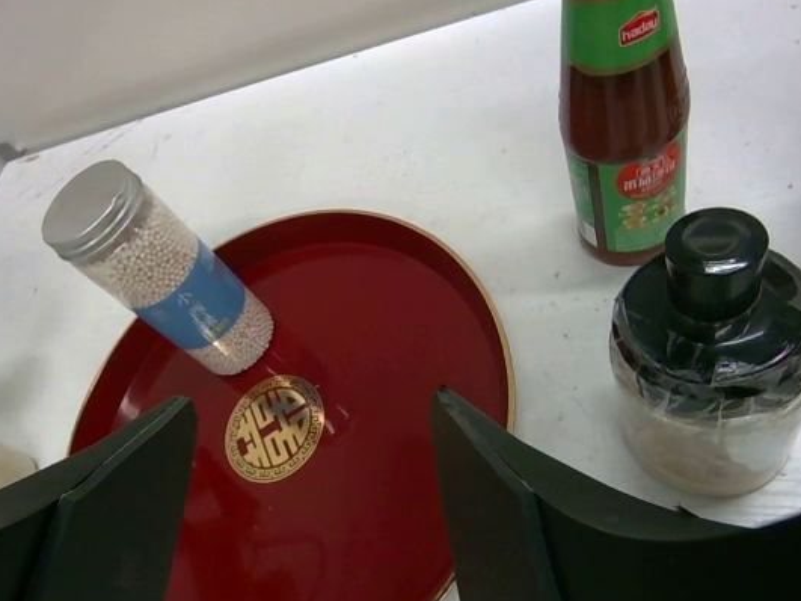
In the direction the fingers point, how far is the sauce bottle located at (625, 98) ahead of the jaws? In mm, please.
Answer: 138 mm.
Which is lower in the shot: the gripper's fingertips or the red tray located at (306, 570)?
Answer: The red tray located at (306, 570).
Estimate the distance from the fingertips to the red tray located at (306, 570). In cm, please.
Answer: 19.5 cm.
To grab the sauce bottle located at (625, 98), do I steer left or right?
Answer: Right.
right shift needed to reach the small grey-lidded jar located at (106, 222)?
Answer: No.
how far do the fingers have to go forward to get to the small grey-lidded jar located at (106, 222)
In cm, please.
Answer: 14.7 cm.
